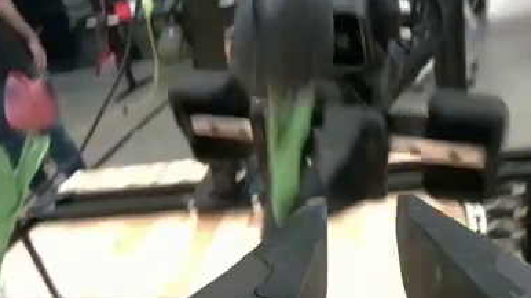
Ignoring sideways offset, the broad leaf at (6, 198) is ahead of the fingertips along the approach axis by 23.3 cm.
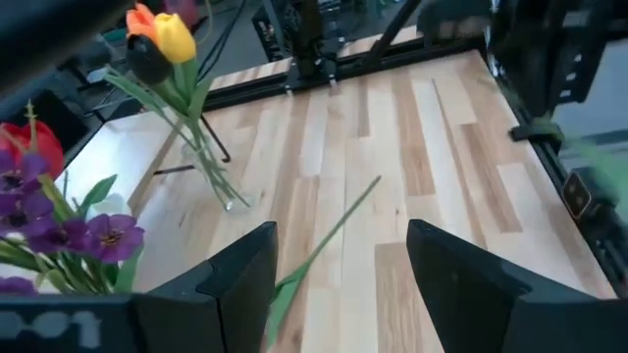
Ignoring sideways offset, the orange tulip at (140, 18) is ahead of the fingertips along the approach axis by 25.2 cm.
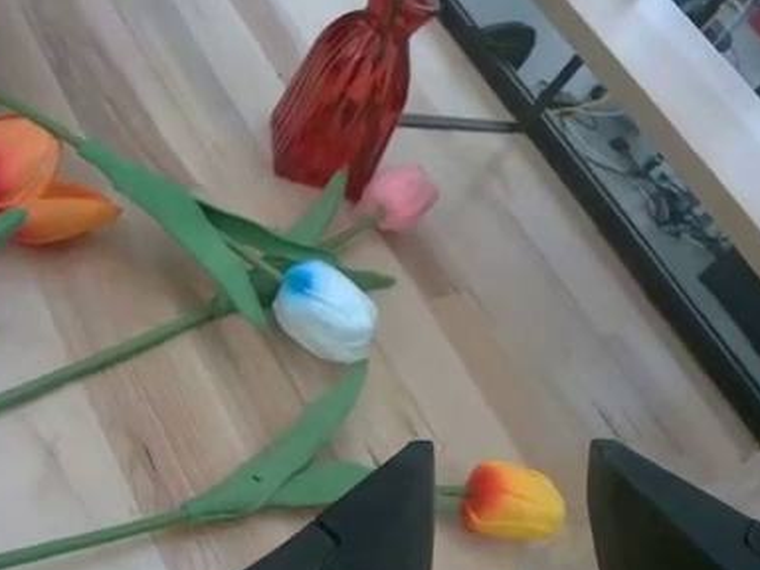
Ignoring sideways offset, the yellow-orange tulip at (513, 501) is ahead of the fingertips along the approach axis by 13.0 cm.
